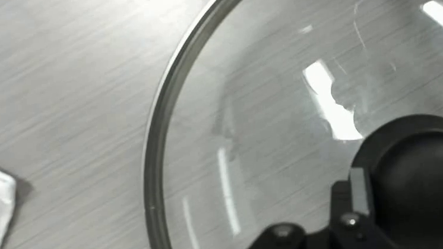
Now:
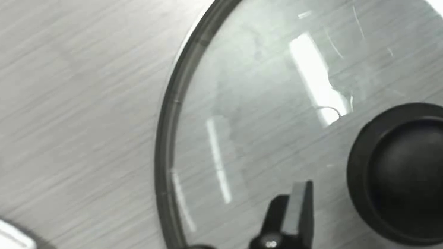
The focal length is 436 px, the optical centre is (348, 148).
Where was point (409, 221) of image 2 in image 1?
moved
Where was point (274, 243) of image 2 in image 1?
on the gripper
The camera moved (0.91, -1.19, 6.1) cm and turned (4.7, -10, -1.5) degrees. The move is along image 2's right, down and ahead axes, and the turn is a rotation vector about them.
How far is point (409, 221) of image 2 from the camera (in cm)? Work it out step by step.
Same point in image 1: it moved, so can't triangulate
Estimated depth ≈ 17.1 cm
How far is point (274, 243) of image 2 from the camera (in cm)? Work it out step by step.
Same point in image 1: it moves with the camera, so can't triangulate
Estimated depth ≈ 11.4 cm
